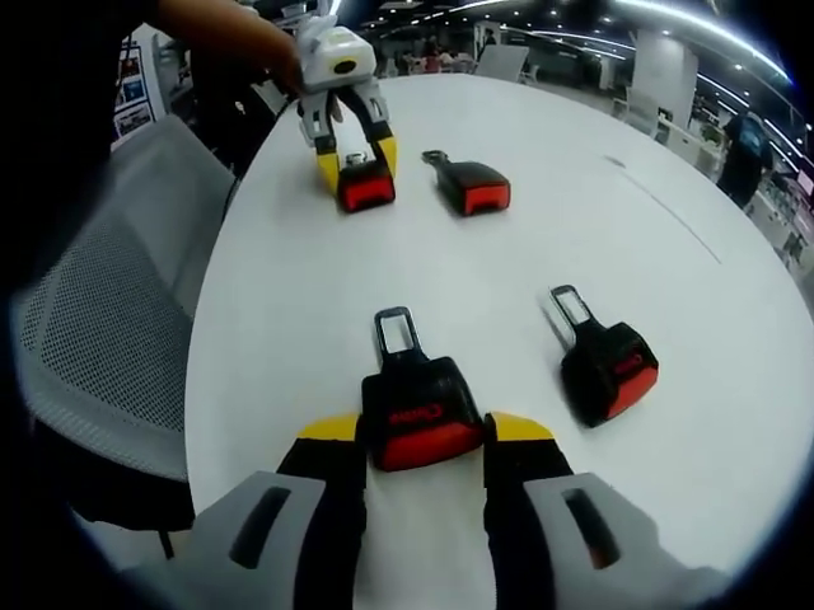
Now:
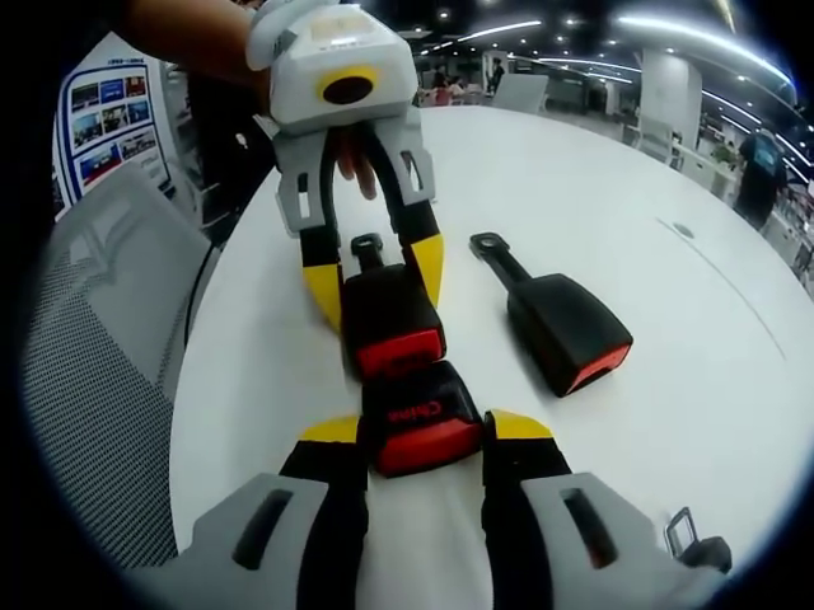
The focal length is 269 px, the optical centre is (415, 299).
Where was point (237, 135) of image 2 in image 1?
[236, 103]
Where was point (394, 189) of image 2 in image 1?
[367, 117]
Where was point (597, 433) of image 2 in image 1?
[496, 246]
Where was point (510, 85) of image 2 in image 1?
[494, 56]
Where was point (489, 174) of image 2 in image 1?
[451, 124]
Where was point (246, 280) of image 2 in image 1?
[263, 193]
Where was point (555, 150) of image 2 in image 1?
[519, 109]
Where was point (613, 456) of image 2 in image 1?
[510, 260]
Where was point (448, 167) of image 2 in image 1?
[420, 119]
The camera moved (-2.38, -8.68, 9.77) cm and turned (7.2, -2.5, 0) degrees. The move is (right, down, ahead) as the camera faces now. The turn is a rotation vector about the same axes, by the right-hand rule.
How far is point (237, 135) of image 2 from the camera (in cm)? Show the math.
Same point in image 1: (236, 103)
Lens distortion: too large to triangulate
Estimated depth ≈ 70.3 cm
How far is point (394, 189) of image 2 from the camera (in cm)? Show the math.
Same point in image 1: (367, 117)
Lens distortion: too large to triangulate
Estimated depth ≈ 16.4 cm
